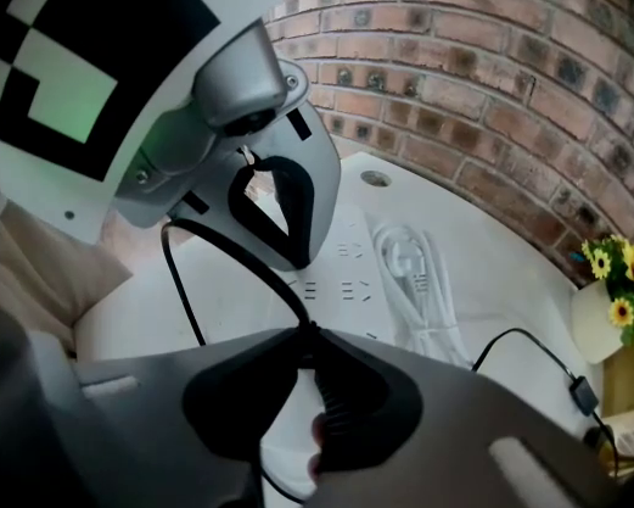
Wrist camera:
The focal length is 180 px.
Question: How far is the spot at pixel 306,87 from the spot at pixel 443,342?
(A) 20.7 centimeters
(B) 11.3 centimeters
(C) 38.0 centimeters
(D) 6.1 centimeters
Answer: A

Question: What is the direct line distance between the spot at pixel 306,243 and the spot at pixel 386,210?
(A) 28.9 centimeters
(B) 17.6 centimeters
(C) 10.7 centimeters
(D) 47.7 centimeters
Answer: B

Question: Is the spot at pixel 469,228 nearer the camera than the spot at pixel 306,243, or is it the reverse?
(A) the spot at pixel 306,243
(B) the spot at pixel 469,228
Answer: A

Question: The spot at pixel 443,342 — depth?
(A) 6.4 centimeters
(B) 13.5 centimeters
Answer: B

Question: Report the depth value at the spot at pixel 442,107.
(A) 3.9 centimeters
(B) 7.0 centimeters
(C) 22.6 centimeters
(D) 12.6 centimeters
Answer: C

